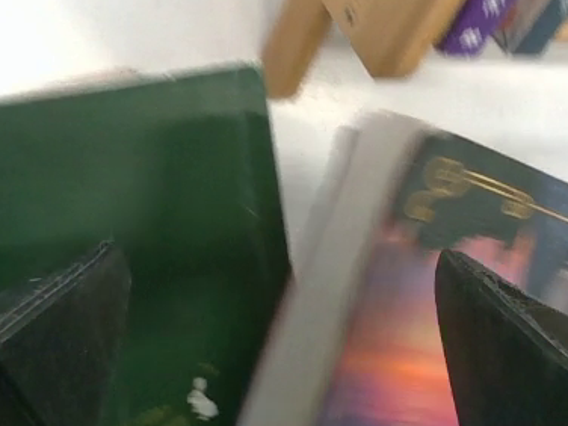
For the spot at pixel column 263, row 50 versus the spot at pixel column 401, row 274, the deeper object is the spot at pixel column 263, row 50.
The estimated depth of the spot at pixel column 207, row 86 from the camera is 8 in.
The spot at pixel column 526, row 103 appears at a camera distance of 18 in.
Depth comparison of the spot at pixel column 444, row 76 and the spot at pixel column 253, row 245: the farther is the spot at pixel column 444, row 76.
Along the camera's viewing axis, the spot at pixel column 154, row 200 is 7 in out.
